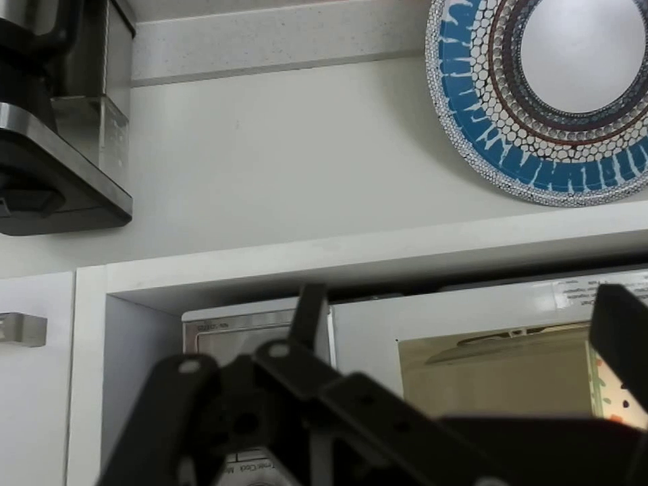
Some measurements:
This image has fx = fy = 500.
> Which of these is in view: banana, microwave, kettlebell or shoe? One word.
Microwave
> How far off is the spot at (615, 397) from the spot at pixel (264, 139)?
Approx. 57 centimetres.
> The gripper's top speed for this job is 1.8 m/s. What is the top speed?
The top speed is 1.8 m/s.
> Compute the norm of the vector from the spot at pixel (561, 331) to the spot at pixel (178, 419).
Approx. 36 centimetres.
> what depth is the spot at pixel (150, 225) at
Approx. 73 centimetres.
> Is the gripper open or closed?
It looks open
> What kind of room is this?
Looks like a kitchen
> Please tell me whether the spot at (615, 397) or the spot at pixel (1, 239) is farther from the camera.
The spot at pixel (1, 239).
